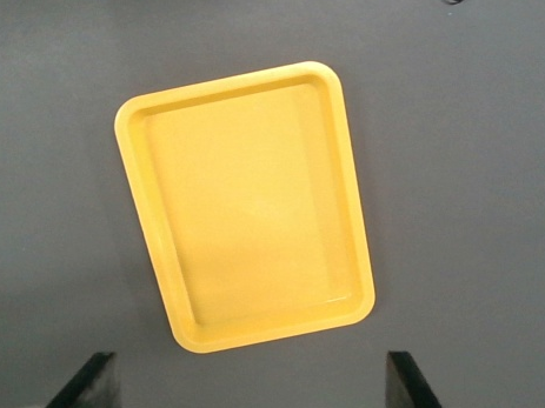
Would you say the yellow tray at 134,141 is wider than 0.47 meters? No
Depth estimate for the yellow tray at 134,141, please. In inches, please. Estimated at 21 inches.
